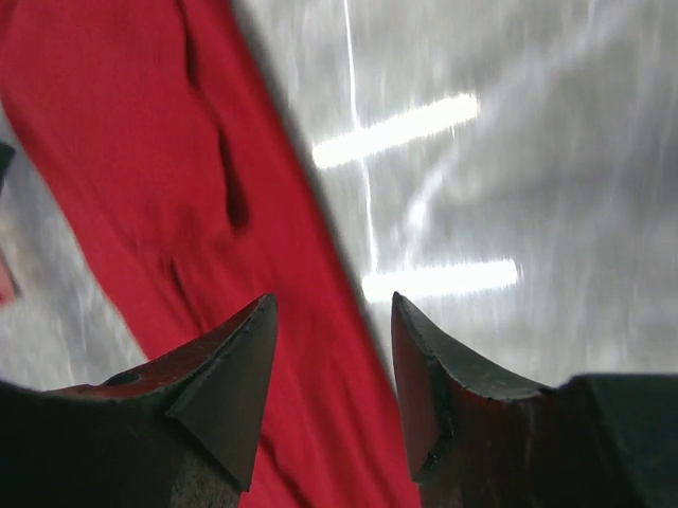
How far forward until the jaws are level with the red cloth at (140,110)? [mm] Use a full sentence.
The approach-axis offset between the TCP and the red cloth at (140,110) is 149 millimeters.

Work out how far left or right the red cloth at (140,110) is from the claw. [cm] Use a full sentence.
Centering the tool tip on the red cloth at (140,110) calls for a sideways translation of 12.5 centimeters to the left.

